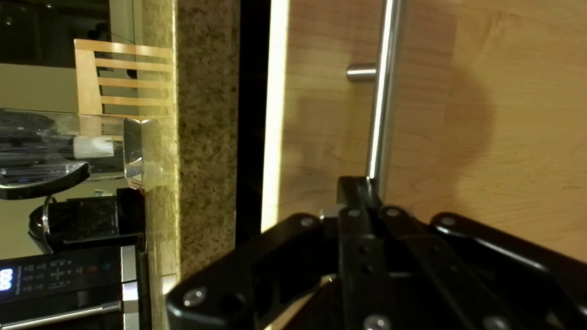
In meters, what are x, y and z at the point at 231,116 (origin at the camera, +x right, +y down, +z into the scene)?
(-0.041, -0.033, 0.219)

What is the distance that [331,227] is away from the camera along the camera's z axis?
0.128m

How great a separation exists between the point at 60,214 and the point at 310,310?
2.721ft

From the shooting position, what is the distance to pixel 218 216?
0.229 m

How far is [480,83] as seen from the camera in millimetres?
359

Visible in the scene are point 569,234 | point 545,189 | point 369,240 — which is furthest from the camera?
point 569,234

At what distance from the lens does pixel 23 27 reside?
11.504 feet

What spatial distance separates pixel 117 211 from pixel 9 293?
24.0cm

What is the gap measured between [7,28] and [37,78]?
0.538 metres

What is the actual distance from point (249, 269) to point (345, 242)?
3.0 cm

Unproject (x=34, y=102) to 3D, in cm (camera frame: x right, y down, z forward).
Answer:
(-270.4, -66.1, 349.1)

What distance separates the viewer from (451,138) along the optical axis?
1.155ft

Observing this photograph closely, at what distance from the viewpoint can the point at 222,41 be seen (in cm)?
20.7

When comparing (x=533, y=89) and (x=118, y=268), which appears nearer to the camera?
(x=533, y=89)

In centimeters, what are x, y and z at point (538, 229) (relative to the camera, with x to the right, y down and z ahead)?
(34.7, 9.0, 48.1)

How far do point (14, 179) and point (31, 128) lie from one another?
11.3 cm

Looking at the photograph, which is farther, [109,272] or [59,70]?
[59,70]

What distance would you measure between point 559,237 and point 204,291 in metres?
0.612

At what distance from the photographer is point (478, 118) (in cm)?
36.8

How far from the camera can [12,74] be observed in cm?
345.6

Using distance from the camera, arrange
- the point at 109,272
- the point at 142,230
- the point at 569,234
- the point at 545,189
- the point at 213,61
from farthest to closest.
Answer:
1. the point at 142,230
2. the point at 109,272
3. the point at 569,234
4. the point at 545,189
5. the point at 213,61

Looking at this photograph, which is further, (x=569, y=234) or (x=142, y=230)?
(x=142, y=230)

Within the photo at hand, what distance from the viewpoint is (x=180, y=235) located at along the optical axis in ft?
0.717
